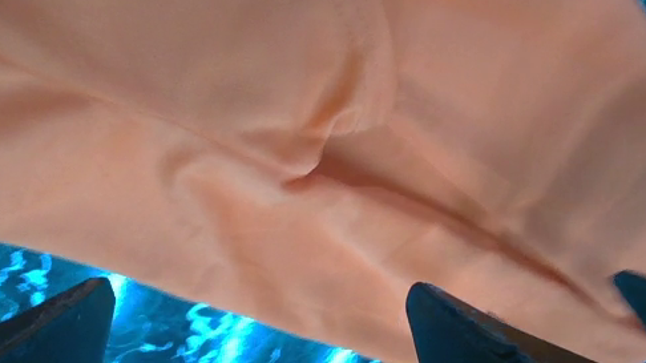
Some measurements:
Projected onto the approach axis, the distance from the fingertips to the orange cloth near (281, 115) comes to 0.090 meters.
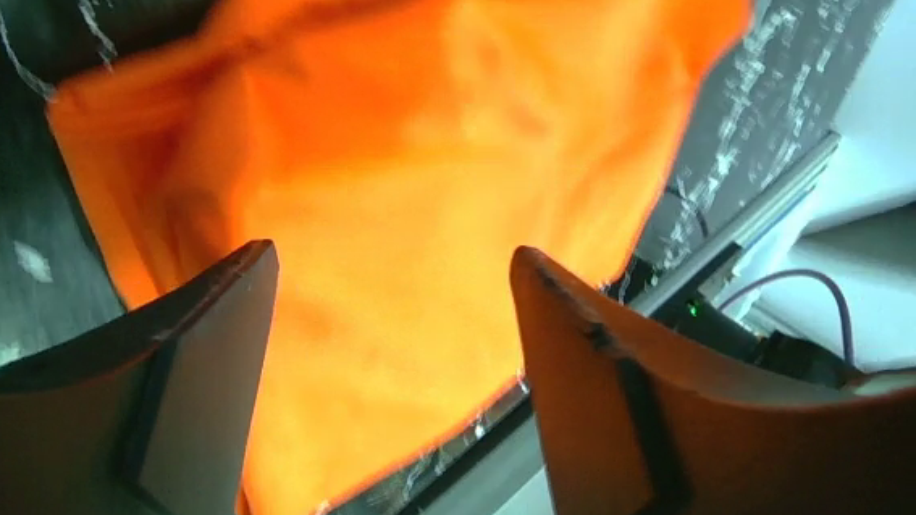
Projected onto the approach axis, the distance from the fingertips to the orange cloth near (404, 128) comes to 0.034 meters.
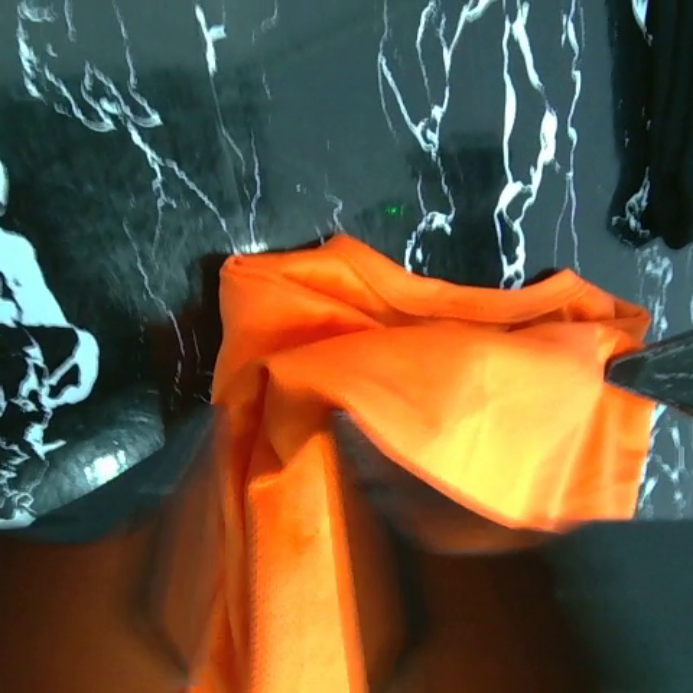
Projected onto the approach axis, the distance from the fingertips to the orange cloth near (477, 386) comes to 0.030 meters.
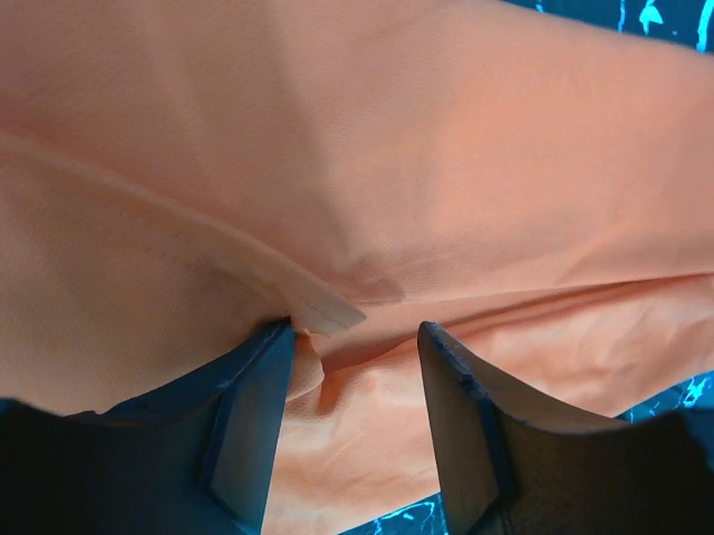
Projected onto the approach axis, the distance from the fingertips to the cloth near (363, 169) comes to 0.035 meters.
